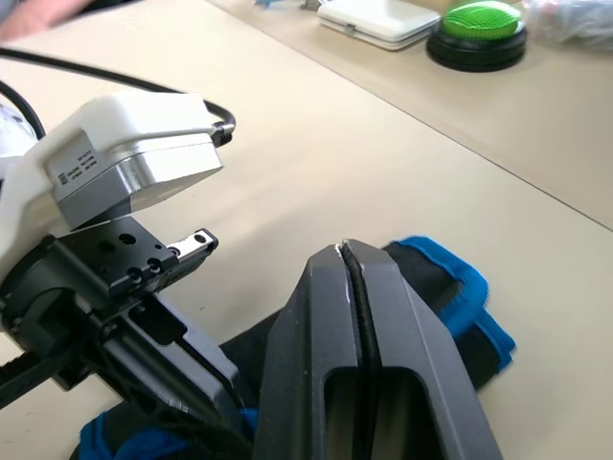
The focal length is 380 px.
### The spot at pixel x=191, y=440 or the spot at pixel x=477, y=137, farther from camera?
Options: the spot at pixel x=477, y=137 | the spot at pixel x=191, y=440
the spot at pixel x=477, y=137

### The spot at pixel x=526, y=189 or the spot at pixel x=229, y=431, farther from camera?
Options: the spot at pixel x=526, y=189 | the spot at pixel x=229, y=431
the spot at pixel x=526, y=189

### From the camera, how far is the spot at pixel x=204, y=390?
Options: 13 centimeters | 26 centimeters
13 centimeters

### From this vantage point, how far off is the spot at pixel x=115, y=428?
Options: 3 centimeters | 14 centimeters | 2 centimeters | 7 centimeters
14 centimeters

